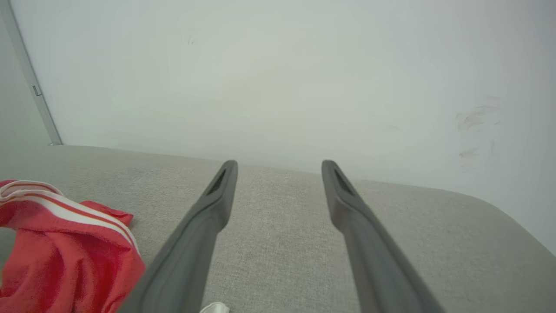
1. Tell me the distance between pixel x=100, y=100 and pixel x=402, y=156.
1) 214 cm
2) 98 cm
2
2. pixel x=100, y=100 or pixel x=284, y=126 nearer to camera
1) pixel x=100, y=100
2) pixel x=284, y=126
2
3. Is pixel x=143, y=134 nearer the camera than pixel x=402, y=156, or is it the reverse?
1) pixel x=402, y=156
2) pixel x=143, y=134
1
4. How far into the scene is pixel x=335, y=146, counting from the camera?
1) 60 cm
2) 103 cm
1
